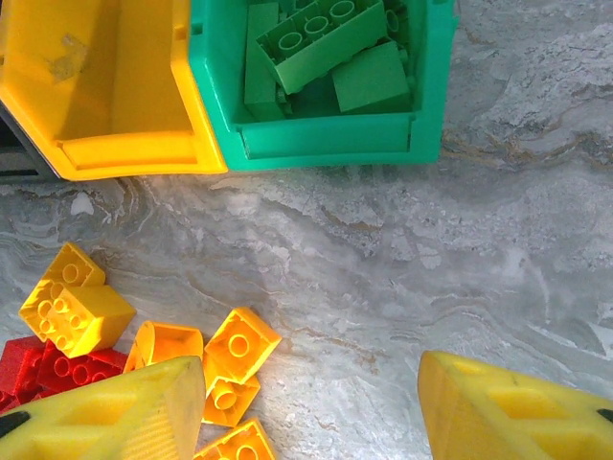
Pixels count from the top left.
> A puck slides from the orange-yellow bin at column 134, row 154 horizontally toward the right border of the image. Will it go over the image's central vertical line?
yes
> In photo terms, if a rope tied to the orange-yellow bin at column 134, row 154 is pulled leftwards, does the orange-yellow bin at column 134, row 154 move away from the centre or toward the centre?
away from the centre
